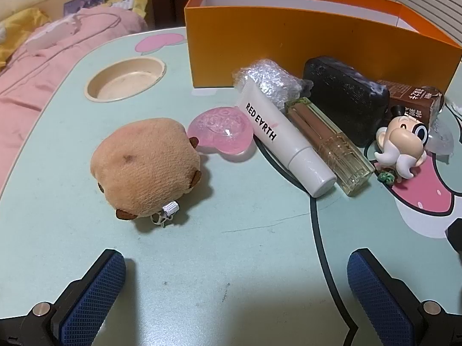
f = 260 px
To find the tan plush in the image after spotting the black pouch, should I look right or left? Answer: left
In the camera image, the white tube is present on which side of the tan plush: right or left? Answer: right
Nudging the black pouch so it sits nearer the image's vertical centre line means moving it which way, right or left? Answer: left
